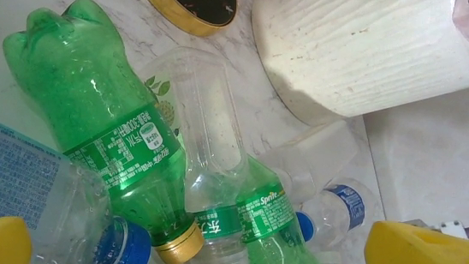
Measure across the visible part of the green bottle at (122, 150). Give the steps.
Actual size: about 16.1 cm
Endpoints: (38, 9), (188, 260)
Size in the image = sqrt((188 - 38)^2 + (260 - 9)^2) = 292 px
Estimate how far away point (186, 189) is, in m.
0.211
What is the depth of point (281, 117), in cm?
43.4
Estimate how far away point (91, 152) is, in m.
0.170
